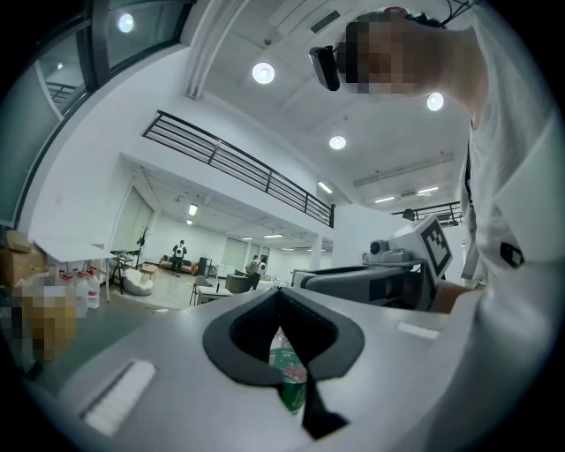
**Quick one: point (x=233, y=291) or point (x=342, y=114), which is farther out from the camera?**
The farther one is point (x=233, y=291).

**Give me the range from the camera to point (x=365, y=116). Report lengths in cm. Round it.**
329 cm, roughly.

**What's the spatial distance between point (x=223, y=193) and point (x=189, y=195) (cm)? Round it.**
It's about 170 cm.

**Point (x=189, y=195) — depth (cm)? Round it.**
Looks like 338 cm.

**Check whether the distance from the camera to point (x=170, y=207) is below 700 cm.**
yes

